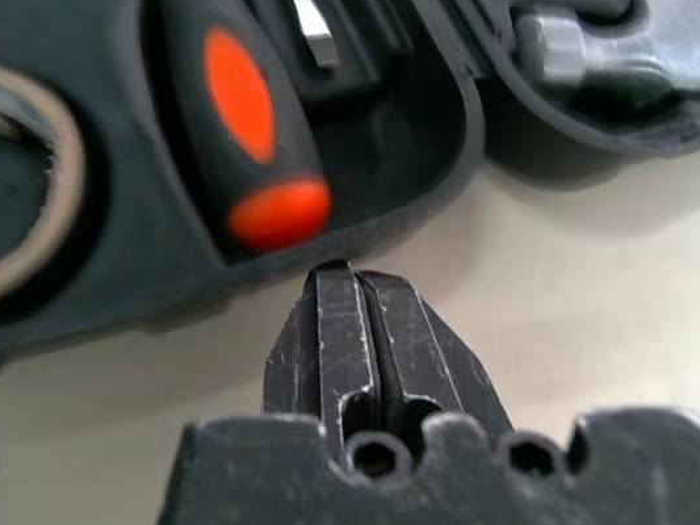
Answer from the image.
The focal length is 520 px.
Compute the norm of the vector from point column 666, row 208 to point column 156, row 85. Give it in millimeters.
Straight line: 132 millimeters.

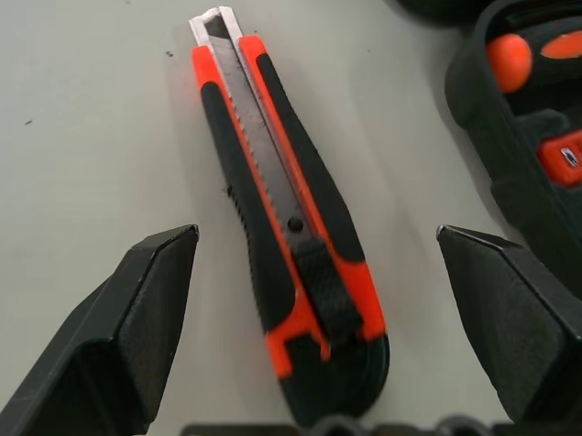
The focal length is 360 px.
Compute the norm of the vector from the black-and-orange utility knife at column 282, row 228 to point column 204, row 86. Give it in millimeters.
Straight line: 63 millimeters.

